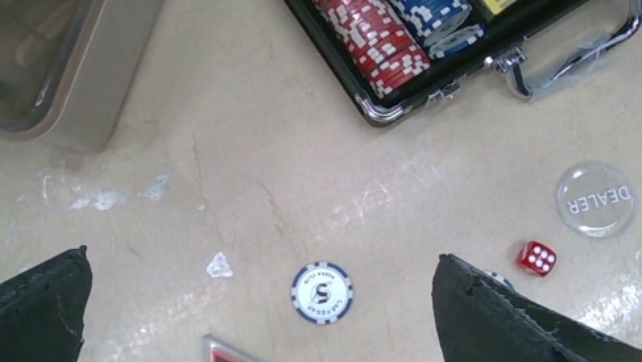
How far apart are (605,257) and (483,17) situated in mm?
178

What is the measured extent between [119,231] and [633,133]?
35.5 cm

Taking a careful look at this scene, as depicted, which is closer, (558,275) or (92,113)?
(92,113)

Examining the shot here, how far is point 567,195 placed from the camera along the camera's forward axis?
0.385 meters

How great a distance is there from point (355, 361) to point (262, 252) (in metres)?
0.092

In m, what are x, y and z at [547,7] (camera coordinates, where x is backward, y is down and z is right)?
(-0.366, -0.111, 0.144)

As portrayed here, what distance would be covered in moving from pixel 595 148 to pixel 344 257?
185 mm

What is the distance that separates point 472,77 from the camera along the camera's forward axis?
1.304 ft

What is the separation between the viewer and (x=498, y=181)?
387 mm

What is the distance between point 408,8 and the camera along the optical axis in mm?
363

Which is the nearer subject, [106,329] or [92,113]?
[92,113]

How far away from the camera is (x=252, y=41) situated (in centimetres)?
40.0

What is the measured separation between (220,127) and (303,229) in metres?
0.091

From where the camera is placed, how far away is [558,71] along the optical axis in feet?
1.273

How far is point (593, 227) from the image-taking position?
1.255 feet

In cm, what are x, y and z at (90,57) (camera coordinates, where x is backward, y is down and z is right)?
(-29.6, -6.7, -12.4)

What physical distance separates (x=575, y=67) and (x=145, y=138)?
0.979 ft

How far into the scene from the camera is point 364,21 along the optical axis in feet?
1.159

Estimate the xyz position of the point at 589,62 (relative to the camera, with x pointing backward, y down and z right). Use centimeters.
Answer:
(-39.2, -8.1, 18.3)

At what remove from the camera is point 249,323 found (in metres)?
0.370
